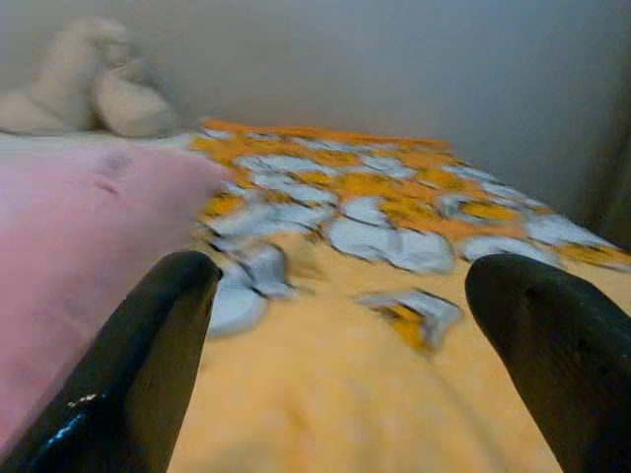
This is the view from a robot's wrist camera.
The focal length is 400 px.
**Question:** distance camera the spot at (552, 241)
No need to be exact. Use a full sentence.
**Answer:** The distance from the camera to the spot at (552, 241) comes out to 25 inches.

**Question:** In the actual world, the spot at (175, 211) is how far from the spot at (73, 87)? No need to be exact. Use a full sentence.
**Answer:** The spot at (175, 211) and the spot at (73, 87) sit about 39 inches from each other.

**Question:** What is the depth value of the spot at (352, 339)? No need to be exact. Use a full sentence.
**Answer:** The photo places the spot at (352, 339) at a depth of 11 inches.

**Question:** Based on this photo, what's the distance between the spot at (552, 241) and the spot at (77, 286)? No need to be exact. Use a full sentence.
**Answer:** Going straight from the spot at (552, 241) to the spot at (77, 286) covers 26 inches.

